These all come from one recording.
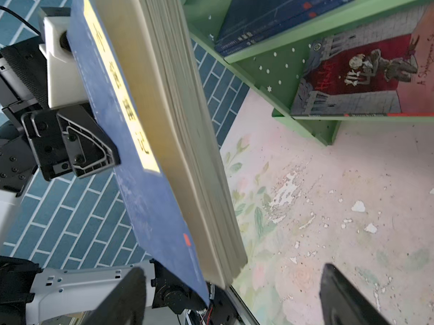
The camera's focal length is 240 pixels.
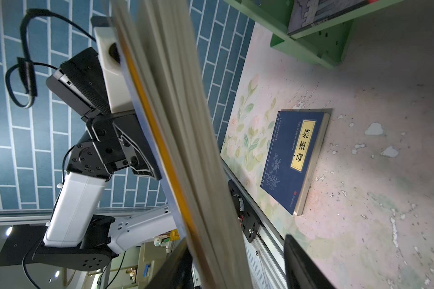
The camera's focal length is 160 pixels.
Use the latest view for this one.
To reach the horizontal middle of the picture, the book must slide left.
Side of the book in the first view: right.
